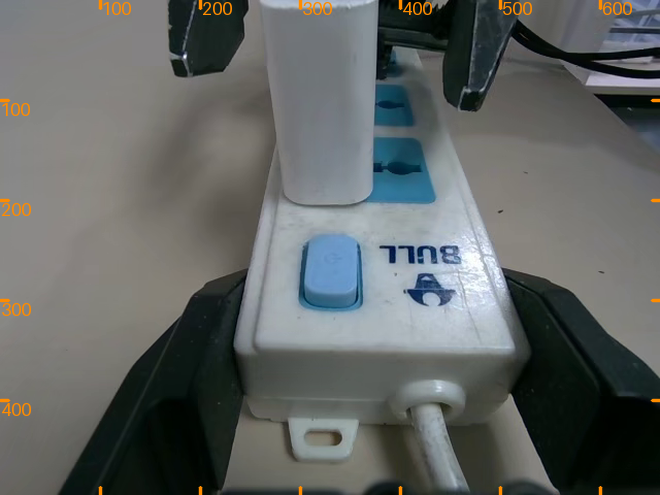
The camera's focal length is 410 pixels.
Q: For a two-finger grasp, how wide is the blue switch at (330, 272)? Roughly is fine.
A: 12 mm
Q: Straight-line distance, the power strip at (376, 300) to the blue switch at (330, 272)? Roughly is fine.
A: 11 mm
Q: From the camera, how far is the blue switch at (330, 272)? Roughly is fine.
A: 84 mm
